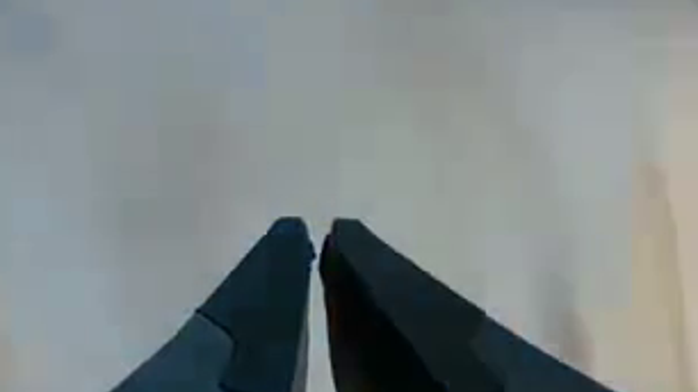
Ranking pixel <331, 5> and pixel <605, 192> by depth, the farther comes out as pixel <605, 192>.
In this photo, of pixel <352, 386> and pixel <217, 217>, the more distant one is pixel <217, 217>.
The distance separating pixel <90, 272> and pixel <169, 304> is roughly 1.2 inches.
From the viewpoint of this photo, pixel <169, 304> is 10.5 inches away.
The segment joining pixel <331, 5> and pixel <605, 192> has a length of 5.4 inches.
In camera coordinates, pixel <90, 272> has a depth of 10.1 inches.
From the viewpoint of this photo, pixel <372, 10> is 10.6 inches away.
